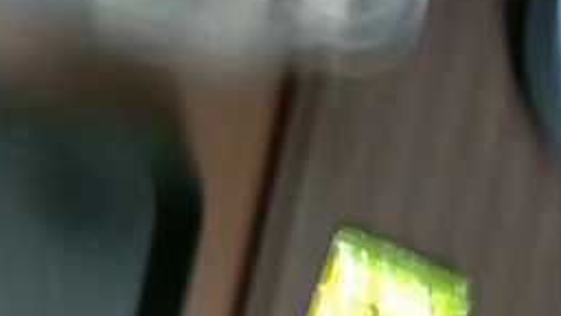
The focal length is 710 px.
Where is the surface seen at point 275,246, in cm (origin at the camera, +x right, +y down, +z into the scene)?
(-0.3, 3.5, 28.4)

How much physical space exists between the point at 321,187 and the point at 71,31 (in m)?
0.115

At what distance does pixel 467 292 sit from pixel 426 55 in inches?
3.86

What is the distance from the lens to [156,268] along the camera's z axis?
26.9cm

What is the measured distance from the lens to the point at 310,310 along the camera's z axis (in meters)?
0.287

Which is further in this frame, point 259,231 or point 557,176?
point 557,176

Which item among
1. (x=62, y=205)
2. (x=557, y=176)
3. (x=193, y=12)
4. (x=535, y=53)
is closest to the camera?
(x=193, y=12)

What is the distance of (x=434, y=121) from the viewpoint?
0.313 meters

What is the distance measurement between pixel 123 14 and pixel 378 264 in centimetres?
14.0

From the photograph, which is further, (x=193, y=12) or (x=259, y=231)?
(x=259, y=231)

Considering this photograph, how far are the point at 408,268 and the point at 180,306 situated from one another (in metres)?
0.095

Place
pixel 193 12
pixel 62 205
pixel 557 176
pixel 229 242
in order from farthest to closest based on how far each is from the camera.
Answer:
pixel 557 176 > pixel 229 242 > pixel 62 205 > pixel 193 12

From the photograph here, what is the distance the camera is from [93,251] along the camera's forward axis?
0.858 feet

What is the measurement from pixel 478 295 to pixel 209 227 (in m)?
0.116

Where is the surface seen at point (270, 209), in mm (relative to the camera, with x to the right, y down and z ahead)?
(-4, 20, 286)

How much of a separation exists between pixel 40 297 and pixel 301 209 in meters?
0.108

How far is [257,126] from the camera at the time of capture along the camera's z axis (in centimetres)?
29.0

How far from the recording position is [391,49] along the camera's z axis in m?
0.310

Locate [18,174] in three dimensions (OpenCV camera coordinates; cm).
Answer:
(-9.7, 0.6, 25.5)

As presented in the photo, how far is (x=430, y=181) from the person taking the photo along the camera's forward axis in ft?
1.016

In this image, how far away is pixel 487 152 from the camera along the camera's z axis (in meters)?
0.319

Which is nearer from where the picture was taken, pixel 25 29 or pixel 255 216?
pixel 25 29

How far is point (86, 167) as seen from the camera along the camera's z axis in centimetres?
26.4
